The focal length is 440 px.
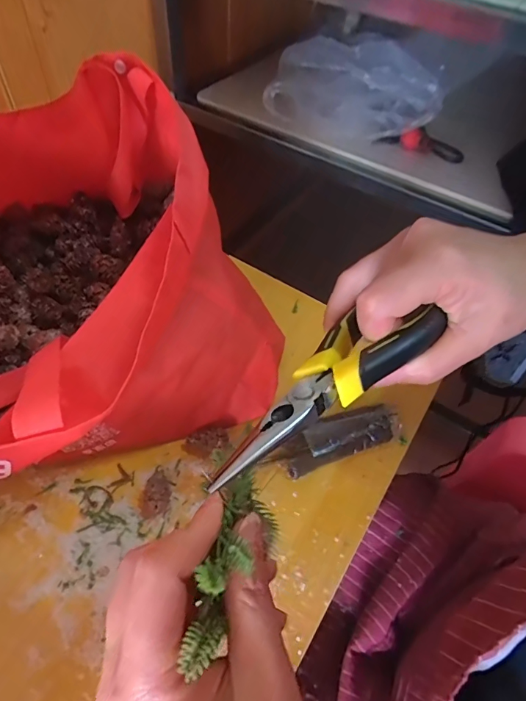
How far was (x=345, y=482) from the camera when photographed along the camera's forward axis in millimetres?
394

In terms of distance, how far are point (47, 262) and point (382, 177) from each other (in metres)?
0.45

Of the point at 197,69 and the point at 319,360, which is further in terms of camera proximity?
the point at 197,69

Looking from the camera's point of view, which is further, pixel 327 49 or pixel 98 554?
pixel 327 49

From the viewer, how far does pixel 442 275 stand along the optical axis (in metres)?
0.19

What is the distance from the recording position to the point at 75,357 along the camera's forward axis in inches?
11.05

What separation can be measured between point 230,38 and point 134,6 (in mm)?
249

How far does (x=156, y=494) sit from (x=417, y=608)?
0.25 metres

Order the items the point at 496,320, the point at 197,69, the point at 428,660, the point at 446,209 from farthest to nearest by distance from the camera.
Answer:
the point at 197,69
the point at 446,209
the point at 428,660
the point at 496,320

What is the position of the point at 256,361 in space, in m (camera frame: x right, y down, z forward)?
(-0.006, 0.010, 0.395)

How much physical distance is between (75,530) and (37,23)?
1.872 feet

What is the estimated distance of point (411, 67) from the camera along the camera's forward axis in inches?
22.70

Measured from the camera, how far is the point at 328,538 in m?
0.36

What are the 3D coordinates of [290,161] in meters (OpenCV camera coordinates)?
(0.042, -0.286, 0.660)

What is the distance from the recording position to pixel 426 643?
0.34m

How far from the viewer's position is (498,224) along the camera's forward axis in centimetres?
57.4

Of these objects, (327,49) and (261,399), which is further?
(327,49)

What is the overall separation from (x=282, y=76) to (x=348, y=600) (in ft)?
2.22

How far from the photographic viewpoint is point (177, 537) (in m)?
0.16

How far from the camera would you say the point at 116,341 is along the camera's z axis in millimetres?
299

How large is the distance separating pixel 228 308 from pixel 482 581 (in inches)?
12.44

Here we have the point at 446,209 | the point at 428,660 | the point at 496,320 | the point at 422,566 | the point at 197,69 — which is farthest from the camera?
the point at 197,69

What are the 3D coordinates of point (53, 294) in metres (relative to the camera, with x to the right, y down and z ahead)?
(-0.207, -0.056, 0.432)
